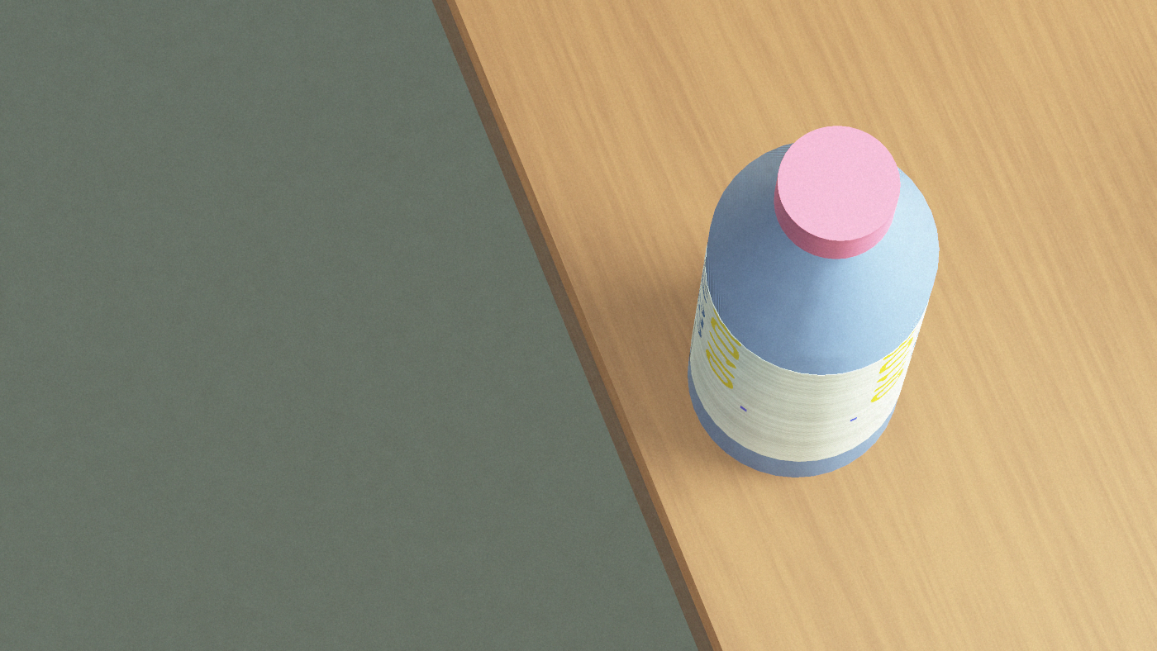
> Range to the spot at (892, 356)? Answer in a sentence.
The depth of the spot at (892, 356) is 1.12 m.
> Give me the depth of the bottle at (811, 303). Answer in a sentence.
The camera sees the bottle at (811, 303) at a depth of 1.09 m.
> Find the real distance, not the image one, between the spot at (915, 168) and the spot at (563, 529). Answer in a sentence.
The 3D distance between the spot at (915, 168) and the spot at (563, 529) comes to 0.79 m.
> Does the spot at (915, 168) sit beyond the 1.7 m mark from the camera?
no
